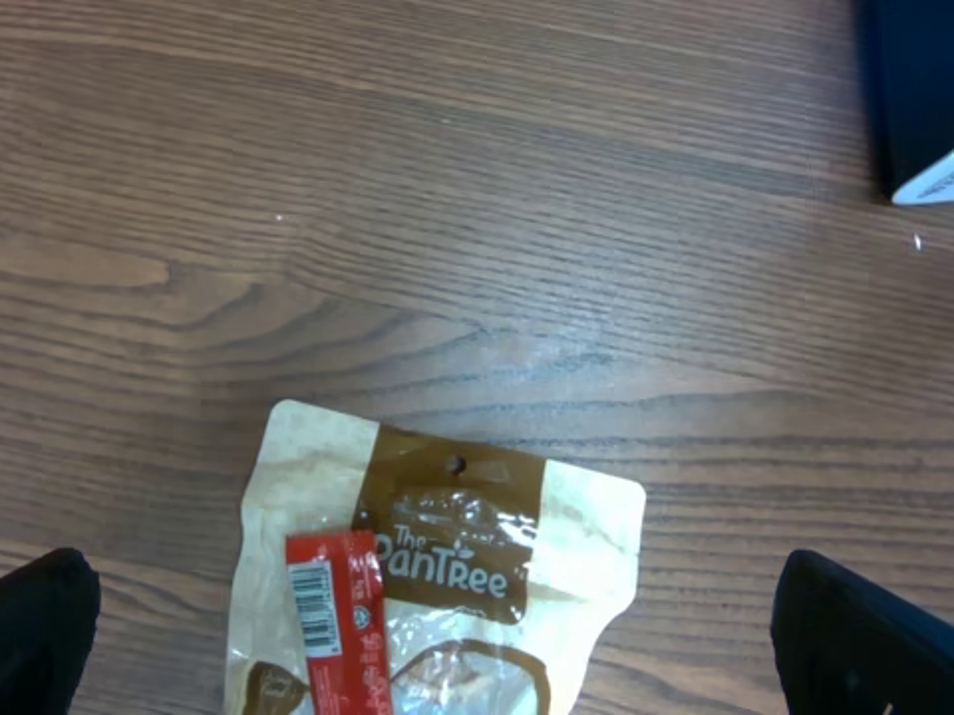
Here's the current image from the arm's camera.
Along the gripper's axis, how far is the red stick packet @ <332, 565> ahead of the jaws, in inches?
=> 4.1 in ahead.
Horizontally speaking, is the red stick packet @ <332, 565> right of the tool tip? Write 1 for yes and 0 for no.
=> 0
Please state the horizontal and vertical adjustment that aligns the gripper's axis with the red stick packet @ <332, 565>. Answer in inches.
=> You'd move 1.3 in to the left and 3.8 in down.
